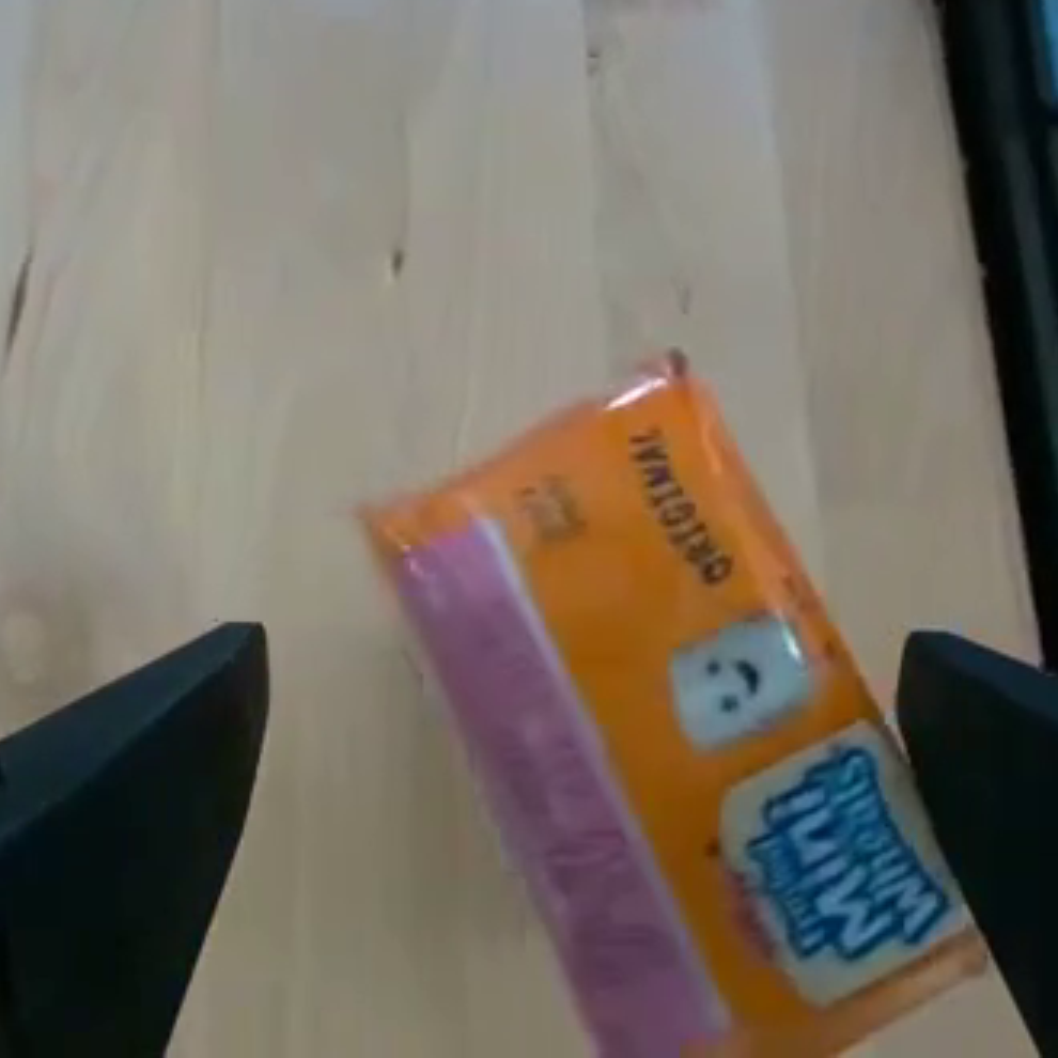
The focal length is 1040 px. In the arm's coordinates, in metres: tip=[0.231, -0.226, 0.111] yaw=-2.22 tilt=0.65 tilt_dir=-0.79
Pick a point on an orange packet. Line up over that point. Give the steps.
Orange packet: at (684, 755)
Going straight down, the gripper lands at: (580, 671)
Error right in the image ≈ 0.009 m
Error up in the image ≈ -0.010 m
Image right, in the arm's axes = (cos(yaw), sin(yaw)) = (cos(-2.22), sin(-2.22)) = (-0.605, -0.797)
Image up, in the arm's axes = (-sin(yaw), cos(yaw)) = (0.797, -0.605)
Move = error right × image right + error up × image up = 0.009 × (-0.605, -0.797) + (-0.010) × (0.797, -0.605) = (-0.013, -0.001) m
Target = tip + move = (0.231, -0.226) + (-0.013, -0.001) = (0.218, -0.227) m
Distance to move = √((-0.013)² + (-0.001)²) = 0.013 m
Lined up before the move (within 0.02 m)? 0.013 < 0.02, so yes
